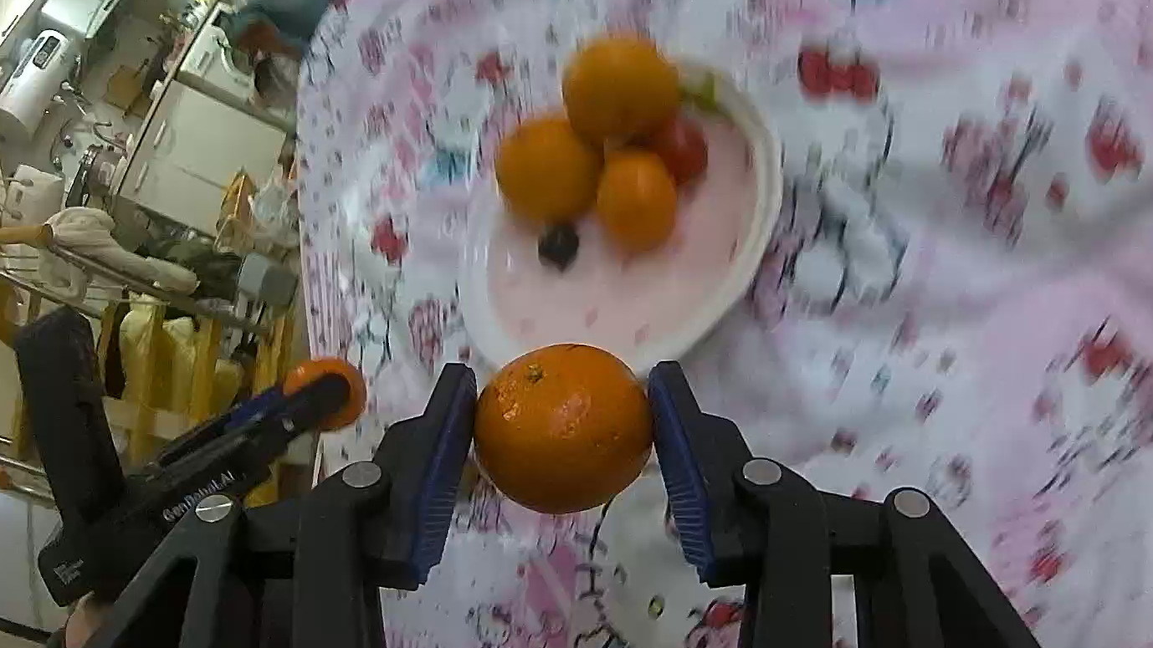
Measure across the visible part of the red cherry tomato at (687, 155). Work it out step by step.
Real span ≈ 3.2 cm
Opposite edges: (663, 124), (702, 173)
Apparent span = √((702 - 663)² + (173 - 124)²) = 63 px
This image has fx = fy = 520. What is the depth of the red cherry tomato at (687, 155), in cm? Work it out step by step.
Distance = focal length × real span / apparent span = 520 × 3.2 / 63 = 26.4 cm
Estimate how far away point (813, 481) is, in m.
0.164
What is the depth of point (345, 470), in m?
0.076
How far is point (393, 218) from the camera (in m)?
0.393
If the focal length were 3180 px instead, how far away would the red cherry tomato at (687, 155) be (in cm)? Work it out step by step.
Distance = focal length × real span / apparent span = 3180 × 3.2 / 63 = 161.5 cm
